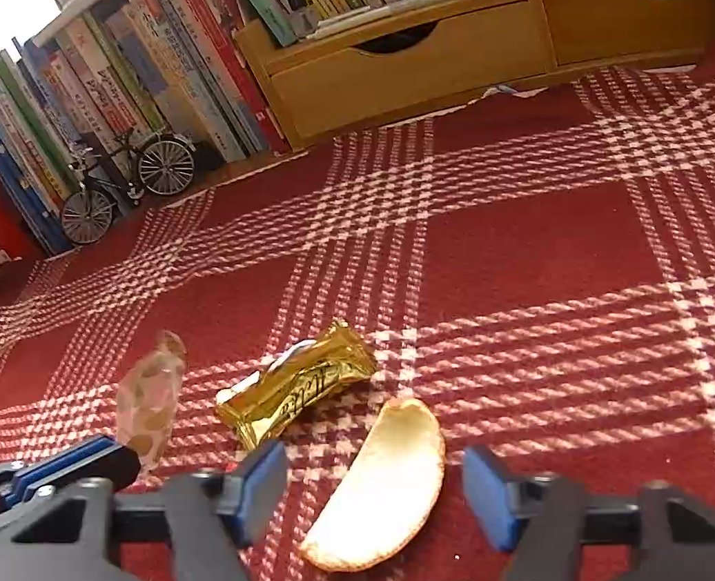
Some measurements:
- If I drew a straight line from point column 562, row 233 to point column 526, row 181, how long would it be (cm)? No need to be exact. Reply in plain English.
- Point column 562, row 233 and point column 526, row 181 are 6 cm apart.
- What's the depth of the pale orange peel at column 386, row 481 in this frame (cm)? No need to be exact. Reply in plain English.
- The scene depth at the pale orange peel at column 386, row 481 is 18 cm.
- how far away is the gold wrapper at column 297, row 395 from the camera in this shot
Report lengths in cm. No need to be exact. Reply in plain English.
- The gold wrapper at column 297, row 395 appears at a camera distance of 22 cm.
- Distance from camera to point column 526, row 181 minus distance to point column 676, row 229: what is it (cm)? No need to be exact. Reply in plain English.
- How much farther point column 526, row 181 is than point column 676, row 229 from the camera: 7 cm.
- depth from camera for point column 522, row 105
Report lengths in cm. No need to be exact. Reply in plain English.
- The z-distance from the camera to point column 522, row 105 is 36 cm.
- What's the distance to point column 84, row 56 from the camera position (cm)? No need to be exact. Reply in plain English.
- Point column 84, row 56 sits 45 cm from the camera.
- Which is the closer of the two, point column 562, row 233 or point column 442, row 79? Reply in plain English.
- Looking at point column 562, row 233 and point column 442, row 79, the camera sits closer to point column 562, row 233.
